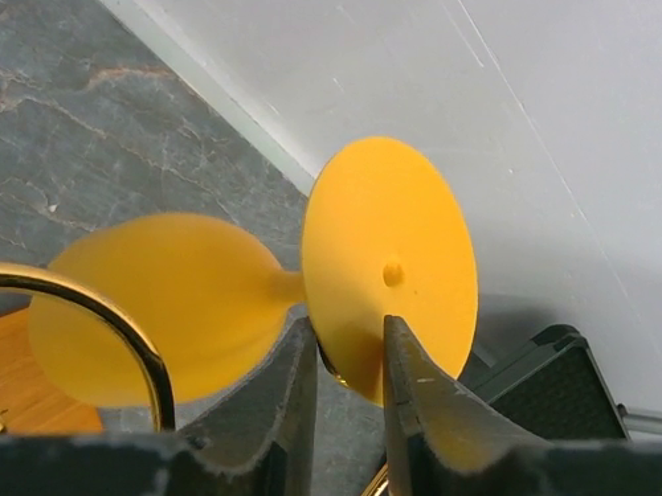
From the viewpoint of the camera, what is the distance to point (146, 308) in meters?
0.20

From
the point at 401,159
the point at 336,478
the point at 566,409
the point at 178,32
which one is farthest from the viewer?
the point at 566,409

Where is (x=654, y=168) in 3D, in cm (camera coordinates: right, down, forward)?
(25.0, -6.1, 42.7)

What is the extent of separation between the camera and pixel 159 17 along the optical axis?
0.48 m

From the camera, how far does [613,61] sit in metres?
0.36

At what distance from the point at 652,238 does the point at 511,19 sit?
258mm

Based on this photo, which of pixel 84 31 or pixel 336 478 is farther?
pixel 336 478

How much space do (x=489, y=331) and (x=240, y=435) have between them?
753 mm

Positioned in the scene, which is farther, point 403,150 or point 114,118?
point 114,118

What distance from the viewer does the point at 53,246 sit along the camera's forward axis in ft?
1.35

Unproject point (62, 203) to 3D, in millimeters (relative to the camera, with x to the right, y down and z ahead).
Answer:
(-190, -32, 417)

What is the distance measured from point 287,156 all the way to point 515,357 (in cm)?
34.1

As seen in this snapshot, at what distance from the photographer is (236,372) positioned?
0.668 ft

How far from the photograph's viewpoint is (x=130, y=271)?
204 millimetres

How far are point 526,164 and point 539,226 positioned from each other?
9.1cm

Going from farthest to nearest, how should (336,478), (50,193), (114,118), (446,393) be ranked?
1. (336,478)
2. (114,118)
3. (50,193)
4. (446,393)

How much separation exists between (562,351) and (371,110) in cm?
34.5

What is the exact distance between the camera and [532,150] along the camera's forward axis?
459 millimetres

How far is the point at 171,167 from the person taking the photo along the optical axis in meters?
0.48

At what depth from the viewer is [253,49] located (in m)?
0.48

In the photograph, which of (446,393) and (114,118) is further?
(114,118)

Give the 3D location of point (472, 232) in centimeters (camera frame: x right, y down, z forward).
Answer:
(14.9, -1.7, 59.4)

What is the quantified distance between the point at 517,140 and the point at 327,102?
165 mm
